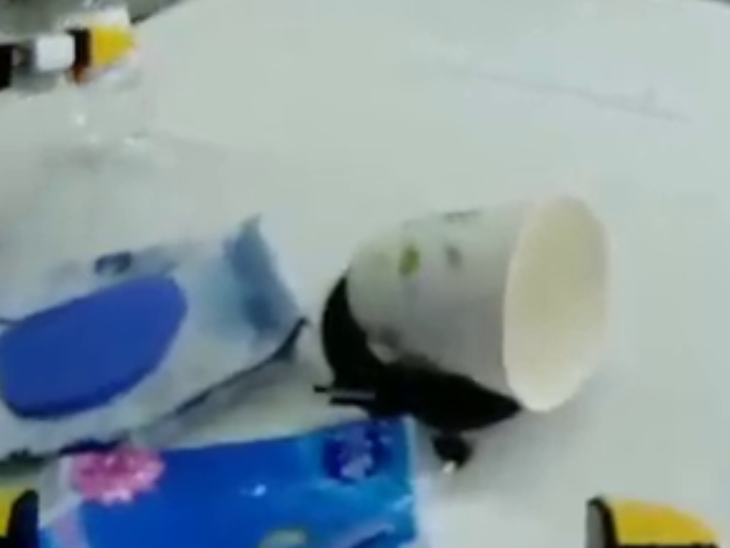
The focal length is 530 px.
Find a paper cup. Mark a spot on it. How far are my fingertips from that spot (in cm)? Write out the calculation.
Where the fingertips would meet: at (344, 483), depth: about 12.8 cm
Paper cup: at (488, 296), depth: about 14.3 cm
Ahead = object depth - fingertip depth = 14.3 - 12.8 = 1.5 cm
Right of the fingertips: about 4.2 cm
Down from the fingertips: about -4.7 cm
Straight-line distance = sqrt(ahead^2 + right^2 + down^2) = sqrt(1.5^2 + 4.2^2 + (-4.7)^2) = 6.5 cm
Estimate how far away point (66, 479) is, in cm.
17.3
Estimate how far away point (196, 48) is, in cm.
59.1
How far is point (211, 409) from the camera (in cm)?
20.9
